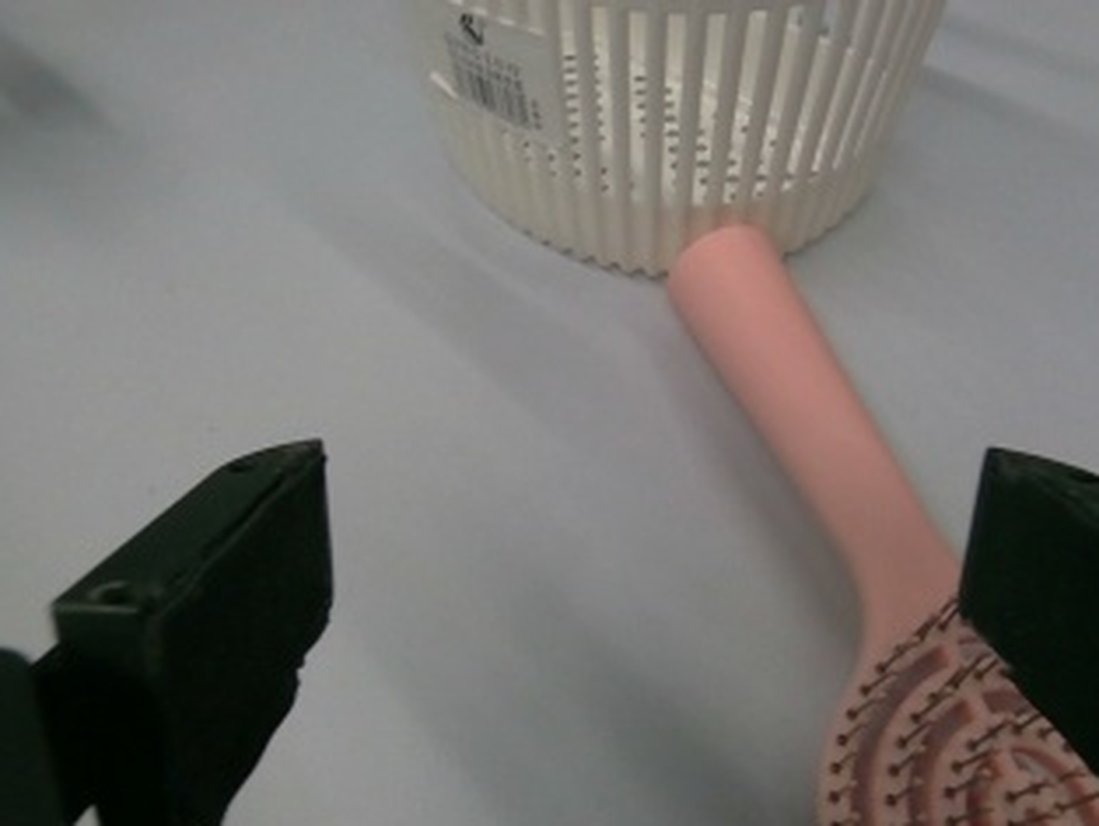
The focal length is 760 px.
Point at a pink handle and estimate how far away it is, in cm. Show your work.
Location: (736, 302)
Endpoints: (703, 237), (920, 617)
Size in pixels = √((920 - 703)² + (617 - 237)²) = 438 px
Real size ≈ 10.1 cm
Distance = focal length · real size / size in pixels = 760 · 10.1 / 438 = 17.5 cm
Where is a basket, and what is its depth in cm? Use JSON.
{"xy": [649, 120], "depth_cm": 17.3}
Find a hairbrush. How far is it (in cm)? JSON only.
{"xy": [950, 761], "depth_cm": 13.3}
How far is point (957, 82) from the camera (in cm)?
26.6
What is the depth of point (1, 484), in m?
0.20
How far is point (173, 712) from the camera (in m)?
0.06
